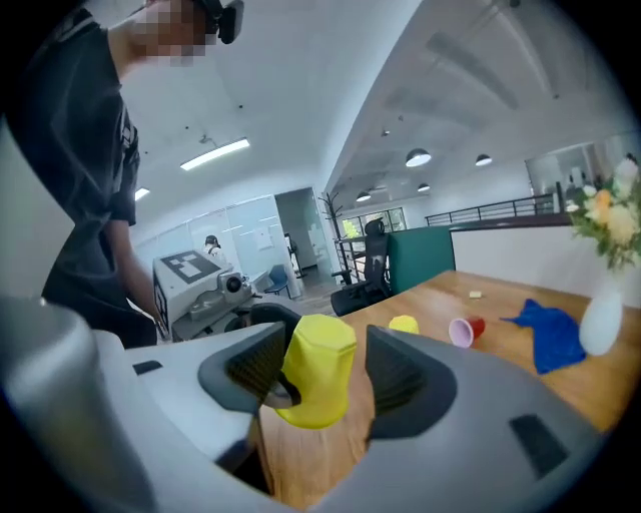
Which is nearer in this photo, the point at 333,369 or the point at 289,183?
the point at 333,369

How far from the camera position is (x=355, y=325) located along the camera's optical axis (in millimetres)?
511

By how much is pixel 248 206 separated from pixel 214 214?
82.0 cm

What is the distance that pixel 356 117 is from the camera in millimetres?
1130

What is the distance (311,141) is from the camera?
2.773m

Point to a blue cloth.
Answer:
(548, 337)

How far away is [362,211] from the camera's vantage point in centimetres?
506.7

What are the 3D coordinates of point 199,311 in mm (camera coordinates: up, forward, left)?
(-53, 113, 113)

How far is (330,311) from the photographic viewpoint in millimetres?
2303

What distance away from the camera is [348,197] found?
503.2cm

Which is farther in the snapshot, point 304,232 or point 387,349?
point 304,232

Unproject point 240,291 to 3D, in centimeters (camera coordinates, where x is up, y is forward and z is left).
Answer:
(-4.2, 15.7, 9.2)

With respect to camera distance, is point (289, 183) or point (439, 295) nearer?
point (439, 295)

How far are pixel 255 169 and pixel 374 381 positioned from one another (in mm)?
3830

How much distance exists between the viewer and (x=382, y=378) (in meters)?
0.068

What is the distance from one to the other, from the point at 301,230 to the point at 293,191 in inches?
64.97

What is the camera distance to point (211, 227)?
2920 mm

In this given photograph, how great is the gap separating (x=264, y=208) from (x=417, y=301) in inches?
129.14

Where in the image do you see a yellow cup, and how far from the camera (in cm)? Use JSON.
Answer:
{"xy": [314, 371], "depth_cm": 7.9}
